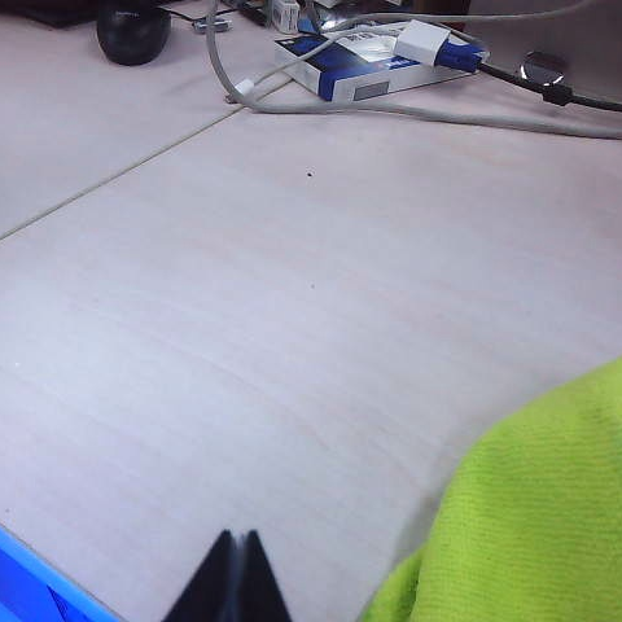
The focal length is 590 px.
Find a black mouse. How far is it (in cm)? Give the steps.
Location: (134, 29)
Opposite edges: (97, 33), (169, 33)
Apparent size = 169 - 97 = 72 px
Actual size ~ 6.2 cm
Depth = focal length * actual size / apparent size = 590 * 6.2 / 72 = 50.8 cm
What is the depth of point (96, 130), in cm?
43.2
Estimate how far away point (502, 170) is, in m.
0.441
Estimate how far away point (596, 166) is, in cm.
45.8
